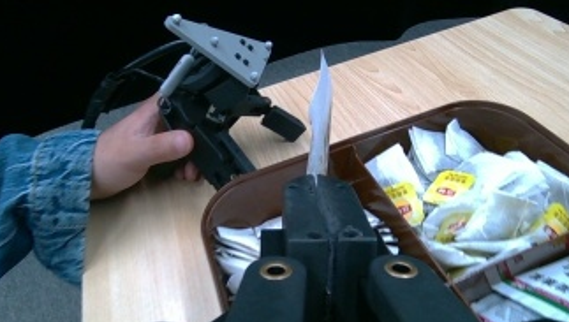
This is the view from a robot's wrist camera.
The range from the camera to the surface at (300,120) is 378 mm.
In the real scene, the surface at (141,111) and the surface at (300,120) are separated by 147 mm, point to point.
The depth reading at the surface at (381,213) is 278 mm.
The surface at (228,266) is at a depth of 241 mm.
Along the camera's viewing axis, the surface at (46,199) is 284 mm out.
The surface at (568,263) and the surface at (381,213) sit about 119 mm from each other.
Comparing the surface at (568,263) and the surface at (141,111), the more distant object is the surface at (141,111).
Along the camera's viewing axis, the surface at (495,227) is 249 mm out.
